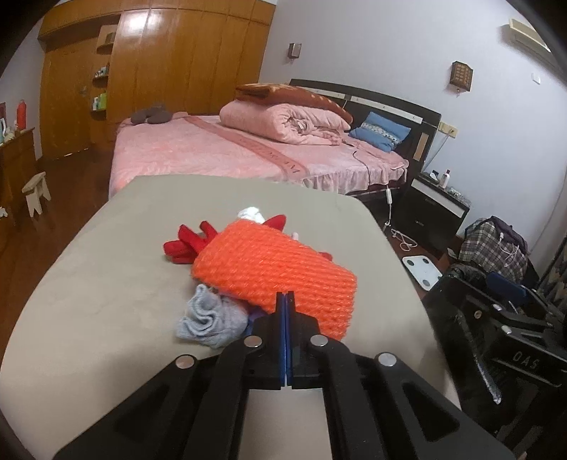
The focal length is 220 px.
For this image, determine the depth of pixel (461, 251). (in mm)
1204
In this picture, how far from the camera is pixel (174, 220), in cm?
32.0
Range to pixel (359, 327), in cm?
22.1
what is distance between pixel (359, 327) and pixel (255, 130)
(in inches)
46.1
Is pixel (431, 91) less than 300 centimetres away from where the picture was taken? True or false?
True.
